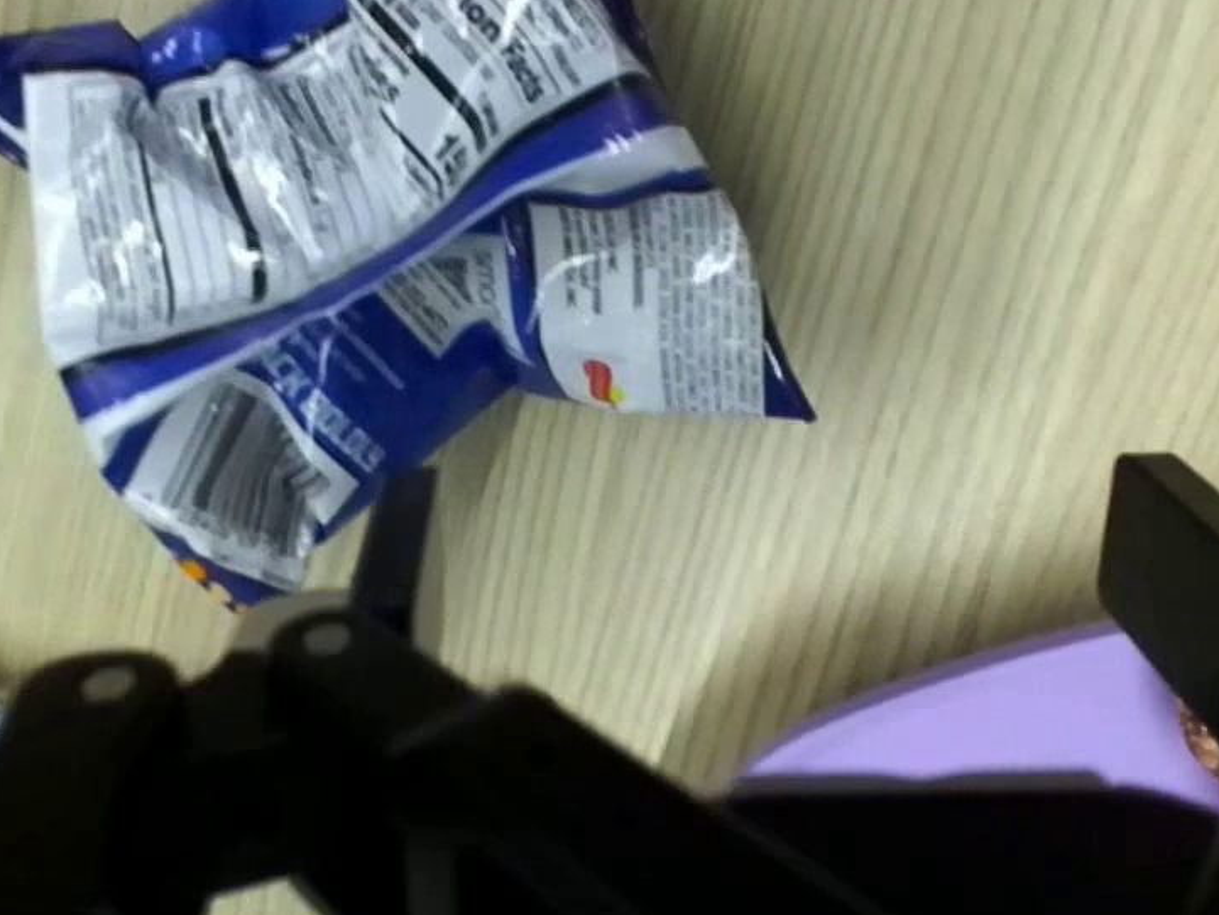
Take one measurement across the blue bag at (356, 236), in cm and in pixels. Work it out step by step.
True size: about 11.3 cm
Endpoints: (59, 374), (662, 95)
Size in the image = sqrt((662 - 59)^2 + (374 - 95)^2) = 664 px
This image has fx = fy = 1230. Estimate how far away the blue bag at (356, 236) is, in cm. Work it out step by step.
Depth = focal length * true size / size in the image = 1230 * 11.3 / 664 = 20.9 cm
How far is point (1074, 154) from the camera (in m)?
0.24
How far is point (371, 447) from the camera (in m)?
0.24
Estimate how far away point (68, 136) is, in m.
0.21
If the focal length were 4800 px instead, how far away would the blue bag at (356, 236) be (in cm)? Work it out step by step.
Depth = focal length * true size / size in the image = 4800 * 11.3 / 664 = 81.7 cm
